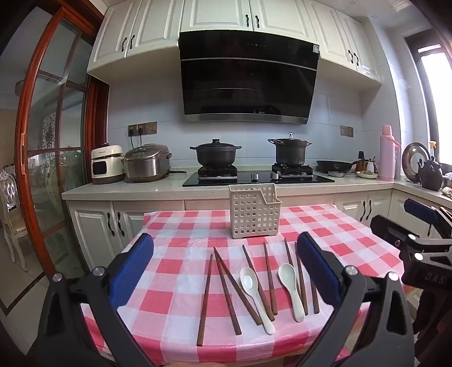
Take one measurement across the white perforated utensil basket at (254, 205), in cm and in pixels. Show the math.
Physical size: about 14.6 cm
Opposite edges: (230, 212), (280, 209)
Size in pixels = sqrt((280 - 230)^2 + (212 - 209)^2) = 50 px
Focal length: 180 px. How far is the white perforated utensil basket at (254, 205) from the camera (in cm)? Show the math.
Distance from the camera = focal length * physical size / size in pixels = 180 * 14.6 / 50 = 52.6 cm
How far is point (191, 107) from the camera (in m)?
1.077
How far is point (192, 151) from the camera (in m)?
1.278
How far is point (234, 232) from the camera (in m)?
0.495
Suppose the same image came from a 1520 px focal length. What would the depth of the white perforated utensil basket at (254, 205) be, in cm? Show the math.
Distance from the camera = focal length * physical size / size in pixels = 1520 * 14.6 / 50 = 443.8 cm
